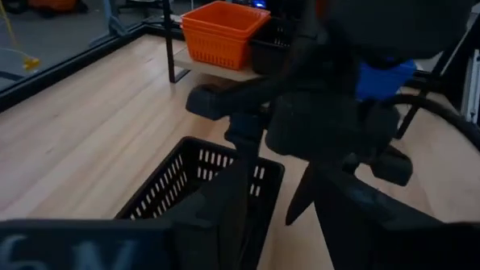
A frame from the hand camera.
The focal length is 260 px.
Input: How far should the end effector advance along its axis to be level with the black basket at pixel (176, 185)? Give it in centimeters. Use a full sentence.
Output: Along the gripper's pointing direction, the black basket at pixel (176, 185) lies ahead of the fingertips by 13.7 centimeters.
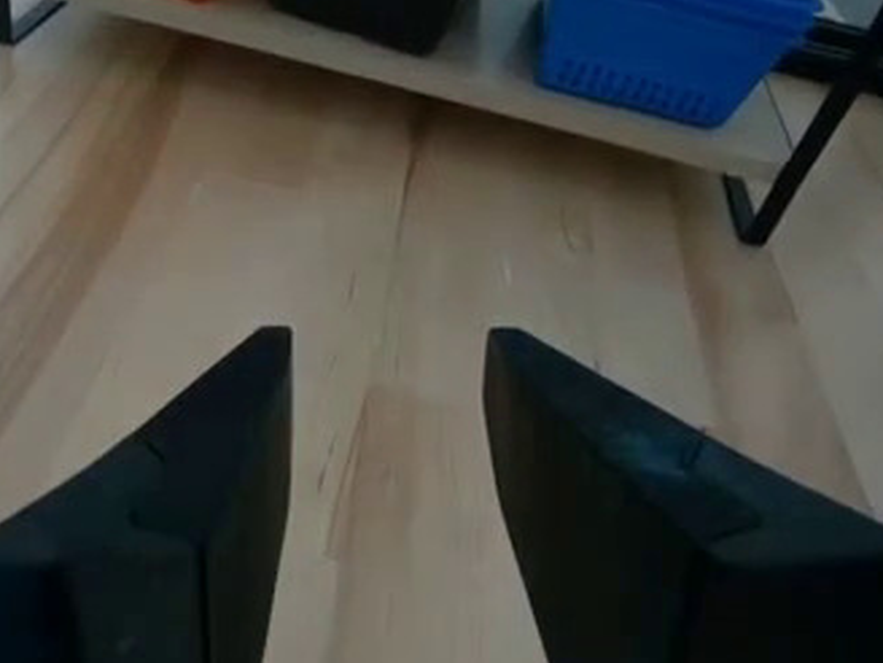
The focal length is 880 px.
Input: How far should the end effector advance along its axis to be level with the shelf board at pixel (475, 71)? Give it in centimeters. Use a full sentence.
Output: Along the gripper's pointing direction, the shelf board at pixel (475, 71) lies ahead of the fingertips by 33.4 centimeters.
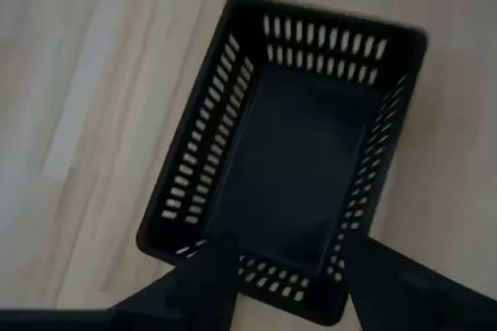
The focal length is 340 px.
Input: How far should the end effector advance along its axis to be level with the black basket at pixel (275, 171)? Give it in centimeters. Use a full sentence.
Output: Along the gripper's pointing direction, the black basket at pixel (275, 171) lies ahead of the fingertips by 11.8 centimeters.
